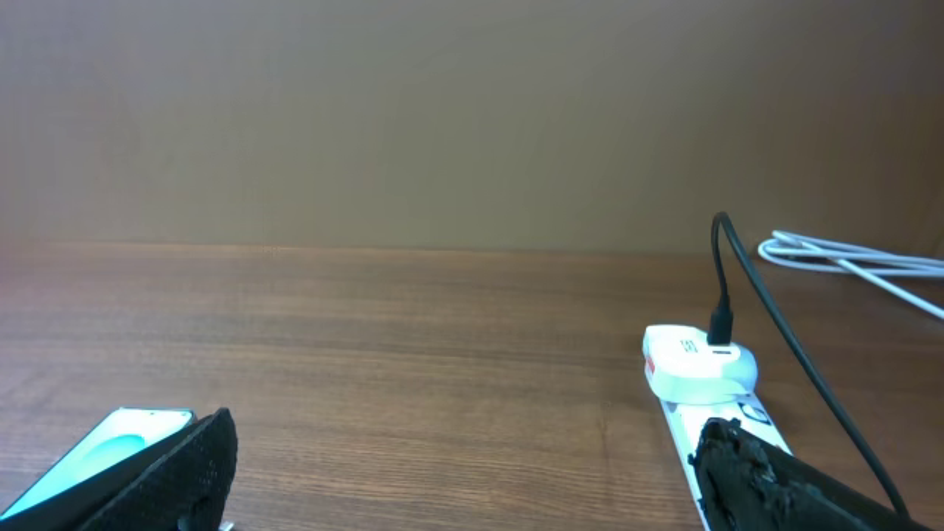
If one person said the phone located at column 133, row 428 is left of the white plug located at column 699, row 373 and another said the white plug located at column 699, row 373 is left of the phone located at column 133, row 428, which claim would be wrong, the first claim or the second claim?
the second claim
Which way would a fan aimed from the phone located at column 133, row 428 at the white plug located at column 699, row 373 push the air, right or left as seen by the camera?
right
